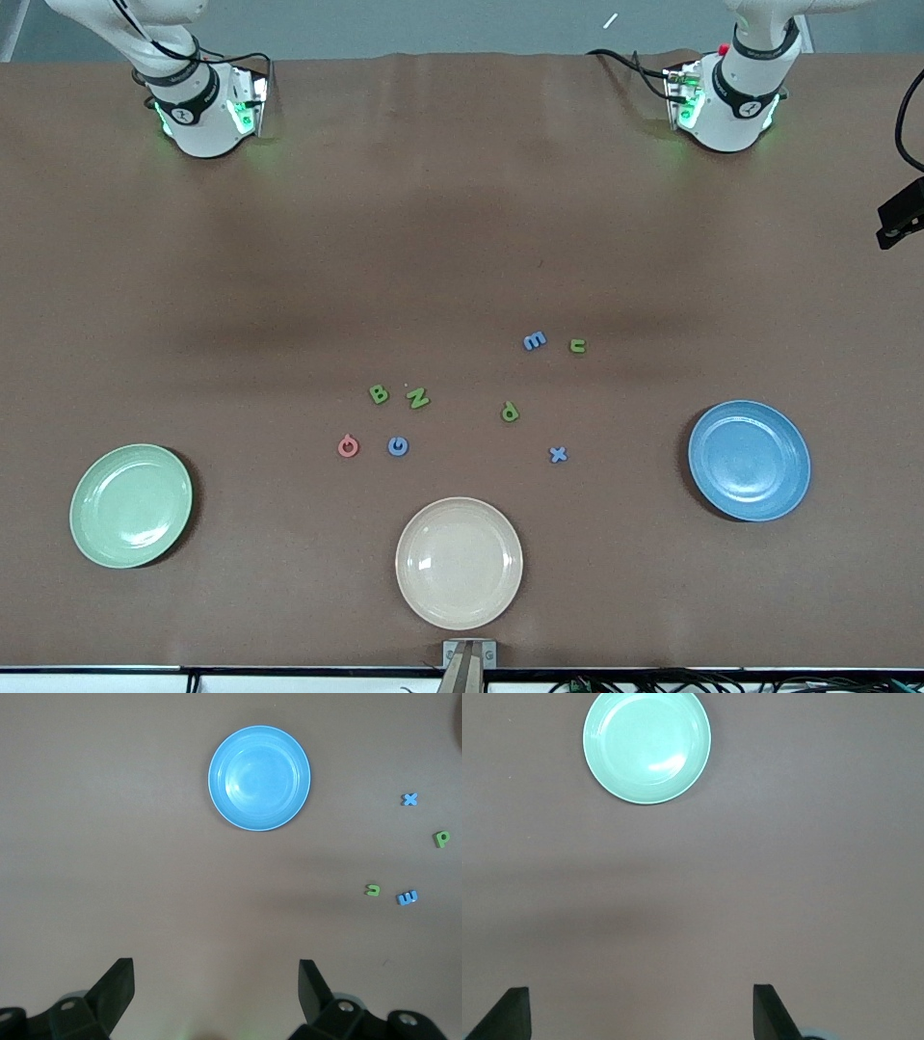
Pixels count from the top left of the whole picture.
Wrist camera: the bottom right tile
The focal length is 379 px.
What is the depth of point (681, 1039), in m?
0.661
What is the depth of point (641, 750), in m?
0.602
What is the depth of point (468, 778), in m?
0.619
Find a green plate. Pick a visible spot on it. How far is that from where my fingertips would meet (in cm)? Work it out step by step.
Where the fingertips would meet: pixel (641, 991), depth ≈ 16.4 cm
Green plate: pixel (646, 738), depth ≈ 60.0 cm
Ahead = object depth - fingertip depth = 60.0 - 16.4 = 43.6 cm
Right of the fingertips ≈ -2.2 cm
Down from the fingertips ≈ -24.3 cm
Distance = √(ahead² + right² + down²) = √(43.6² + (-2.2)² + (-24.3)²) = 50.0 cm
